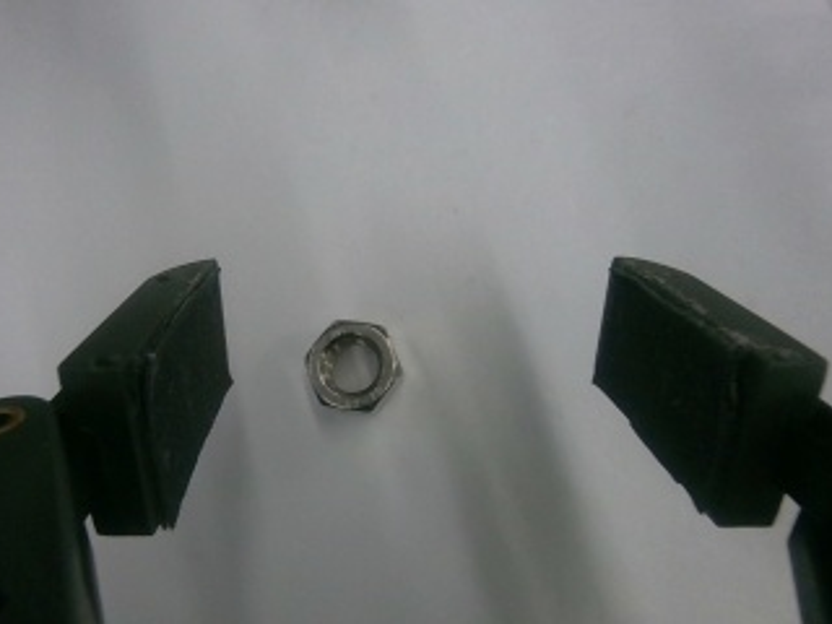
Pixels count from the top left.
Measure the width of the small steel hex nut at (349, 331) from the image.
21 mm.
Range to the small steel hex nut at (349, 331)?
133 mm.
